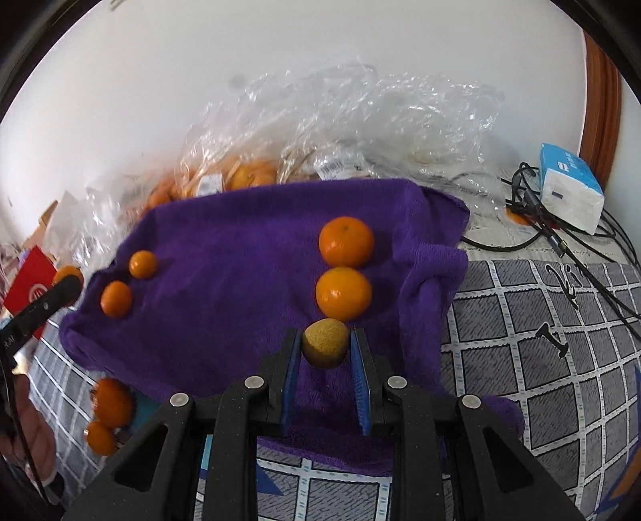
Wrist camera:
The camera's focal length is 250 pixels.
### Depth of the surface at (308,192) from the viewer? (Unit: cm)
I'd say 22.5 centimetres.

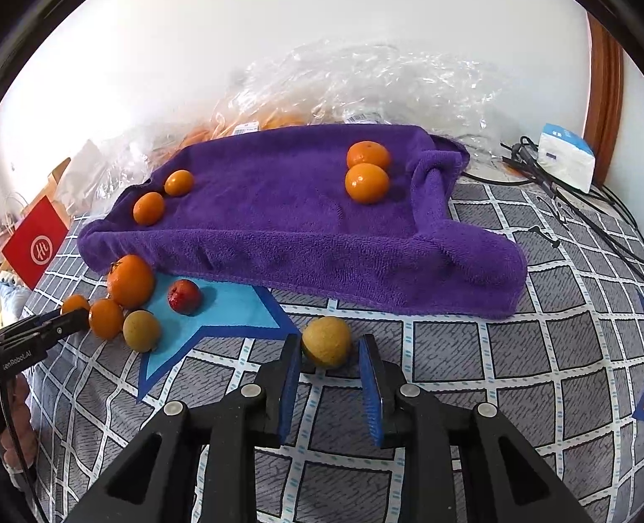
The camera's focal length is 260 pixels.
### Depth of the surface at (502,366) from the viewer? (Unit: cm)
I'd say 9.8 centimetres.

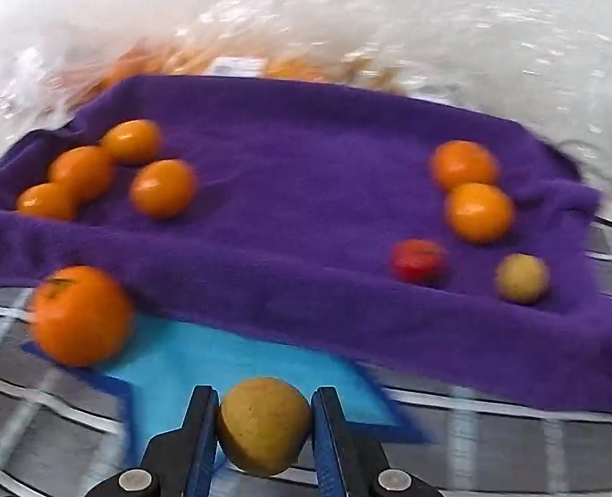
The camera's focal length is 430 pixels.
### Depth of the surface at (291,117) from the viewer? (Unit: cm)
I'd say 31.7 centimetres.

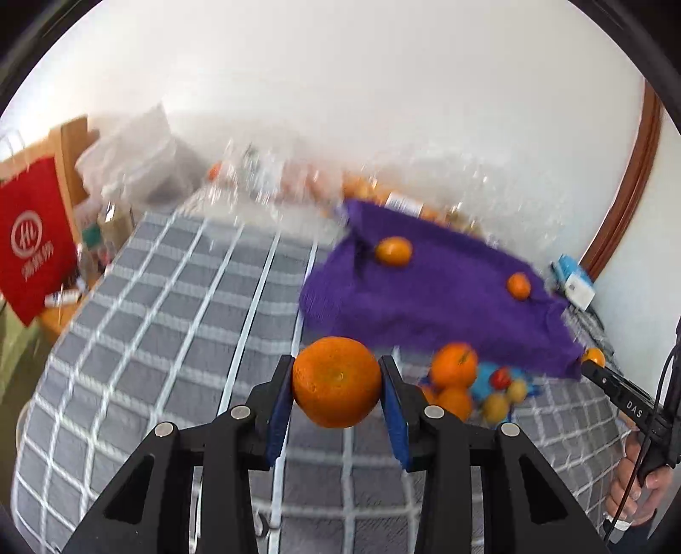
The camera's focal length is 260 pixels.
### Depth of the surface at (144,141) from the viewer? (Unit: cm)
I'd say 29.1 centimetres.

